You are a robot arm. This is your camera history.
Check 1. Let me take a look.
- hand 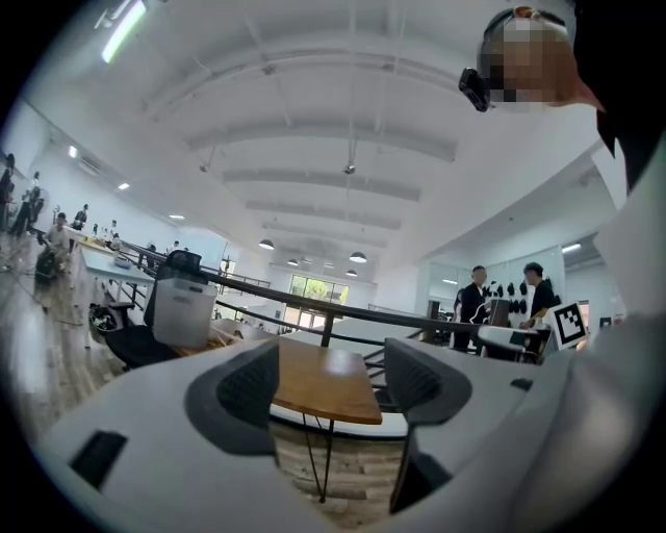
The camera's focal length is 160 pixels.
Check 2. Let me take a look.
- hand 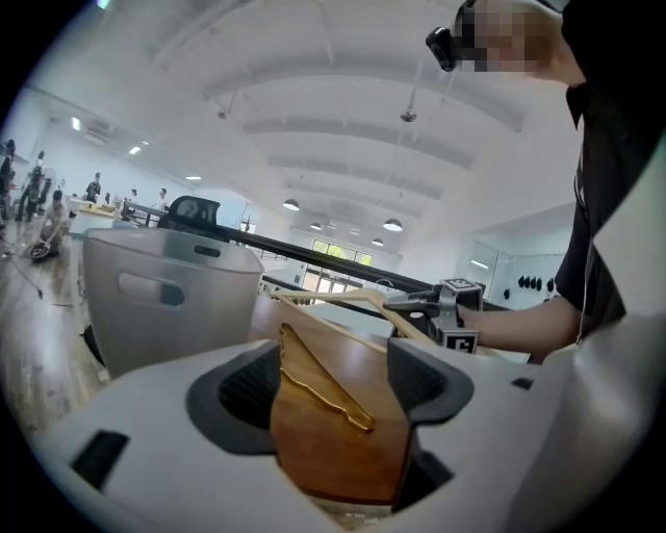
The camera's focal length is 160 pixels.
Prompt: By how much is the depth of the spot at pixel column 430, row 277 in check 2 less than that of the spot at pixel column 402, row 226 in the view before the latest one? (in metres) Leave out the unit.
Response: 0.73

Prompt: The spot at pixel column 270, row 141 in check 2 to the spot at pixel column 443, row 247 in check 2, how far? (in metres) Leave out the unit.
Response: 5.40

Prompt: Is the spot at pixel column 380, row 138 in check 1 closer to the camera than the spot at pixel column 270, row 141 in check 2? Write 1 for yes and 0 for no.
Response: 1

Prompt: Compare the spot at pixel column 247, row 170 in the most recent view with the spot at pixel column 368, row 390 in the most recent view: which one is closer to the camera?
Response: spot at pixel column 368, row 390 in the most recent view

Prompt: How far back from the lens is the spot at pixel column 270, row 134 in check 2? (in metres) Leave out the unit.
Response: 3.23

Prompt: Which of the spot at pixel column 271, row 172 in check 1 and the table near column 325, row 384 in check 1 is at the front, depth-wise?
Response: table near column 325, row 384 in check 1

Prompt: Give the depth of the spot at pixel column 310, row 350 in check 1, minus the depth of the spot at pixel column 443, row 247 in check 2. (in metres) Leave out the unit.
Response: -2.63

